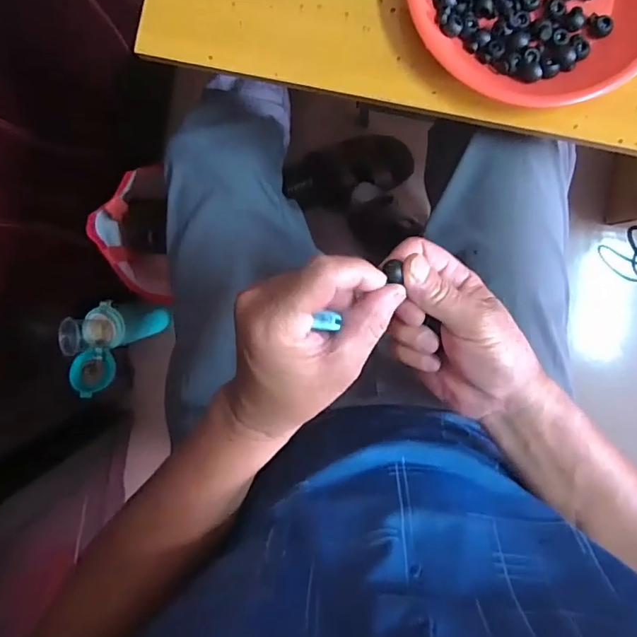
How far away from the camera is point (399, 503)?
1.030 feet

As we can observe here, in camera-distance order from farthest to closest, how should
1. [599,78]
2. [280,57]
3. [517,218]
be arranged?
[517,218] → [280,57] → [599,78]

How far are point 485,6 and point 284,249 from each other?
30.9 cm

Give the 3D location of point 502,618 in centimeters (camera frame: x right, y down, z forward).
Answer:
(9.2, 14.5, 25.7)

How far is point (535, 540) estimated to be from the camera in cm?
30.0

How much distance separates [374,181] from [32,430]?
59.6 centimetres

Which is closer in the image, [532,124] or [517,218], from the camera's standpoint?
[532,124]

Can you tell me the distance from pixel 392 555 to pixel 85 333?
568 mm

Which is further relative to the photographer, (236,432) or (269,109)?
(269,109)

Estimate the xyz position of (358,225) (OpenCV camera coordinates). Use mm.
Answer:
(69, -159, 793)

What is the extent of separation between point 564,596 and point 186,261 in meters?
0.42

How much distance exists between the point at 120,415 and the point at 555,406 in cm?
68.7

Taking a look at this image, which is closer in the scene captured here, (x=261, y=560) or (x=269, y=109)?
(x=261, y=560)

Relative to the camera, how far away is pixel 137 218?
78.6 centimetres

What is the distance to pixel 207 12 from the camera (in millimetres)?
366

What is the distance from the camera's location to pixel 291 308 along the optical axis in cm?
25.8

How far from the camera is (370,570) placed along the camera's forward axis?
28.0 cm

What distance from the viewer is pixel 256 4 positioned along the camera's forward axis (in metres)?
0.36

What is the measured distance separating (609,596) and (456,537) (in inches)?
3.14

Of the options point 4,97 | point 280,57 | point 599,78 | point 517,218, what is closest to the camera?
point 599,78

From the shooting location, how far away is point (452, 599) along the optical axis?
26.6 cm

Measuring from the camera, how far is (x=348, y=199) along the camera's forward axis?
0.78 metres

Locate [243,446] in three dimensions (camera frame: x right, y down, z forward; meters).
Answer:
(-0.045, 0.077, 0.317)
